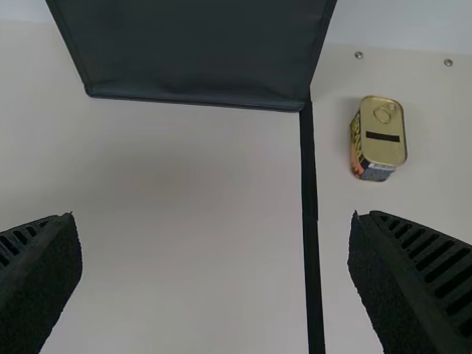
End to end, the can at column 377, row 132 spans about 10.8 cm.
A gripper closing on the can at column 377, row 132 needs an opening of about 6.5 cm.
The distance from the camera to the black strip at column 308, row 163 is 50.8 cm.
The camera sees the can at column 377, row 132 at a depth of 48.2 cm.
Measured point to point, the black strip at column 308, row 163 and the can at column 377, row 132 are 9.2 cm apart.
